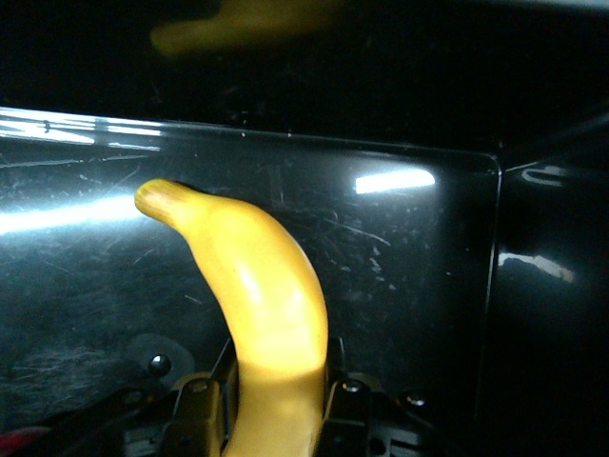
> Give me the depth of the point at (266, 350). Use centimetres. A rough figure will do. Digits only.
13
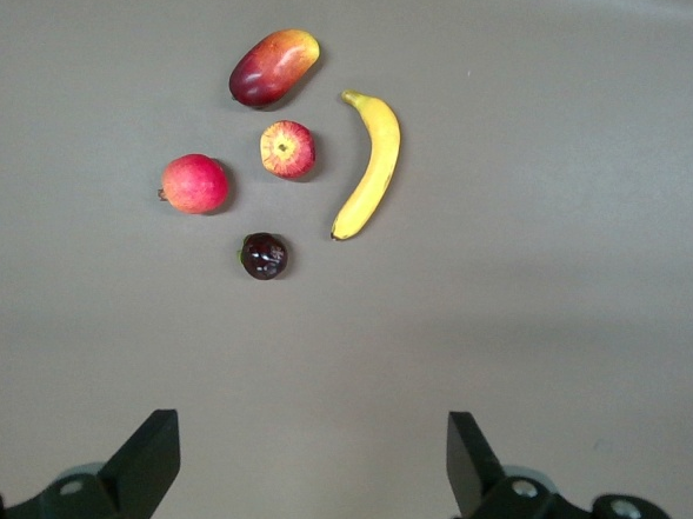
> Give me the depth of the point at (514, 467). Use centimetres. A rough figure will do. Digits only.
63
